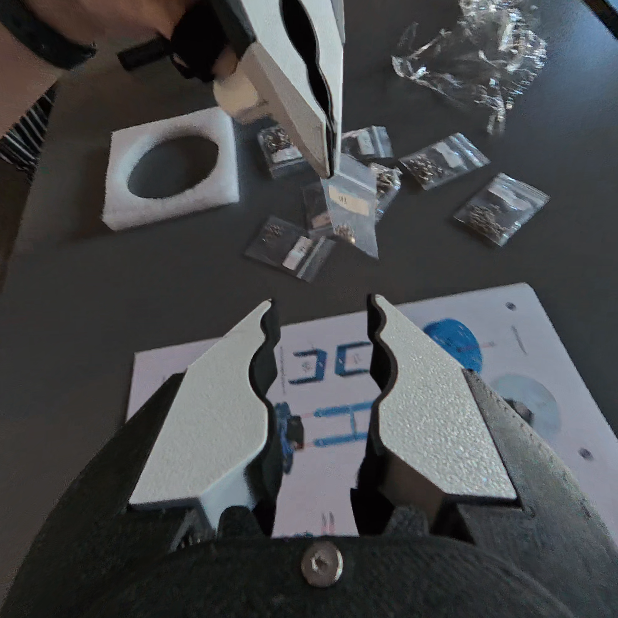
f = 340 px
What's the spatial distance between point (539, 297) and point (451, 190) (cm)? 11 cm
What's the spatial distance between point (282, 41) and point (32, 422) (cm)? 29 cm
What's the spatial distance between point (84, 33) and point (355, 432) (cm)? 29 cm
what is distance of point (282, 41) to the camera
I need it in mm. 164 mm
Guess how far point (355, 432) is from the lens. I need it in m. 0.20 m
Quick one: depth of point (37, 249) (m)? 0.32 m
